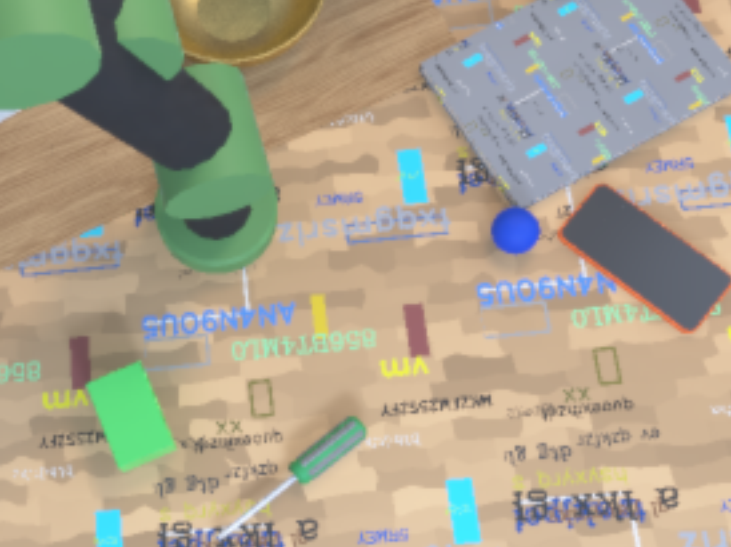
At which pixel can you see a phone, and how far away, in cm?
(646, 257), 108.2 cm

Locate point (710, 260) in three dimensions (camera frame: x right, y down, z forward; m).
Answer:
(0.307, -0.014, 1.087)

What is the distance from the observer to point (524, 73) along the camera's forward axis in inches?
43.72

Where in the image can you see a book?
(580,78)

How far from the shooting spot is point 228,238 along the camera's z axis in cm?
102.9

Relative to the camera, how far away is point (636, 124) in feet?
3.624

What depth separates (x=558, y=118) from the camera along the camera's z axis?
110.1cm

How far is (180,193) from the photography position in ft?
2.756

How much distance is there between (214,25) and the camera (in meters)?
1.117

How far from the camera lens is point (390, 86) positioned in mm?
1117

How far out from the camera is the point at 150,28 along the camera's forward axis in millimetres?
673
